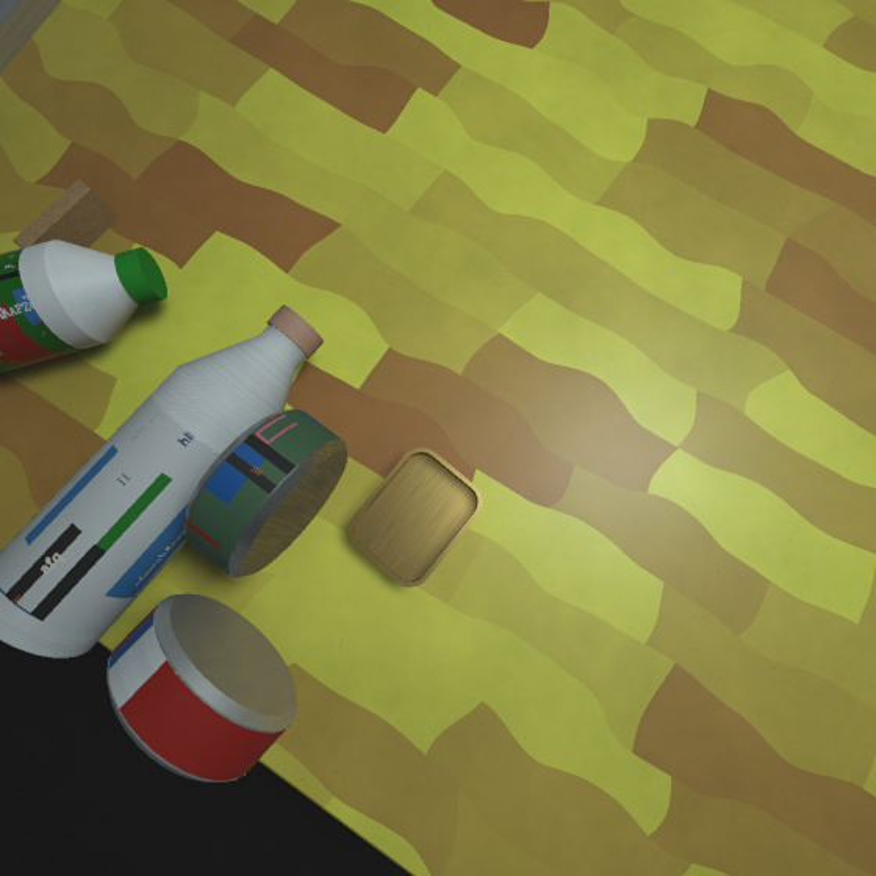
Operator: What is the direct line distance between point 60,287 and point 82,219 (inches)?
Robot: 3.0
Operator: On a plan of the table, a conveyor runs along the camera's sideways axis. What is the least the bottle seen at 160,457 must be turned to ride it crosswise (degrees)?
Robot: 36
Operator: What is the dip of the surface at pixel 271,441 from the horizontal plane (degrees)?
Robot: 31
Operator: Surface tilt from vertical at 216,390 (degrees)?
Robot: 65
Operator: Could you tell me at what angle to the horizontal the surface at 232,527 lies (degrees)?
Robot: 24
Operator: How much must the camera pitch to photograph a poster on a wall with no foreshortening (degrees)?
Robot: 79
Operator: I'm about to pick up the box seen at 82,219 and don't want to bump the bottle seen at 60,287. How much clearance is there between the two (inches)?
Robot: 0.3
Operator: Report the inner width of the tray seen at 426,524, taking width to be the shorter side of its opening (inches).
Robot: 2.0
